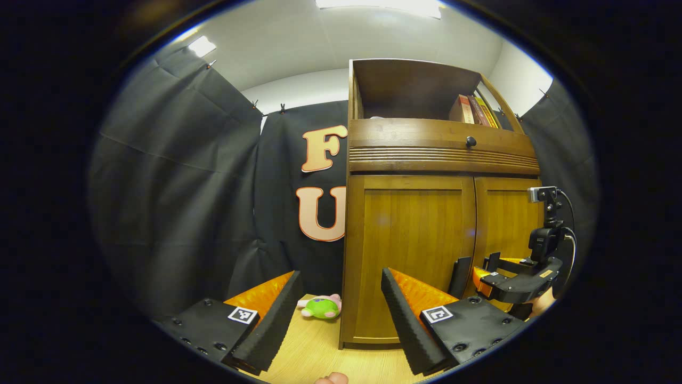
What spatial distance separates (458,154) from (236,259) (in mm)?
943

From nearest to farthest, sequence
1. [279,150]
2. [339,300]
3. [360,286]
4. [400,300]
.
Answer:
[400,300] → [360,286] → [339,300] → [279,150]

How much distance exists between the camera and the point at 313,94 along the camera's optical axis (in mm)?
1250

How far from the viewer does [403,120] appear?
1.148 ft

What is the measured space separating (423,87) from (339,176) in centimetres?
68.5

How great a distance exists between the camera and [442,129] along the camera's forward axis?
0.319m

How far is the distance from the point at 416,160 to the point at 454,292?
32.3 cm

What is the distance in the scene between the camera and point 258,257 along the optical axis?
790mm

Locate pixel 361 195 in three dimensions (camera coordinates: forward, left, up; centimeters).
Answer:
(33.5, -4.2, -0.2)

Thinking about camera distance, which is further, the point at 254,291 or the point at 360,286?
the point at 360,286

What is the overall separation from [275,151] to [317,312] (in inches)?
39.62

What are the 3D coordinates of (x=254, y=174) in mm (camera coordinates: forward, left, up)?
(902, 496, 132)

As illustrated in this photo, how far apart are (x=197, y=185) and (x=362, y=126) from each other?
636 millimetres

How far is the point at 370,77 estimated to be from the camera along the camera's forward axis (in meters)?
0.577

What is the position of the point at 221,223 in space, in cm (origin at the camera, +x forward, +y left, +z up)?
(60.5, 51.8, -14.4)

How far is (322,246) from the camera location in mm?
866

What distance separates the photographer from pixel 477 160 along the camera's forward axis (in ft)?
0.945

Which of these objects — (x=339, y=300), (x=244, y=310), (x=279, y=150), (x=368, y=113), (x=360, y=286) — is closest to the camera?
(x=244, y=310)

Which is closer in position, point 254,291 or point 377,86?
point 254,291

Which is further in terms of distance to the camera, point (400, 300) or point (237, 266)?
point (237, 266)

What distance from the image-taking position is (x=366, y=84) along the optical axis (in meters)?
0.631

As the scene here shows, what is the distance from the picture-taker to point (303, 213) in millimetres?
893

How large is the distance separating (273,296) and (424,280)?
0.314 m
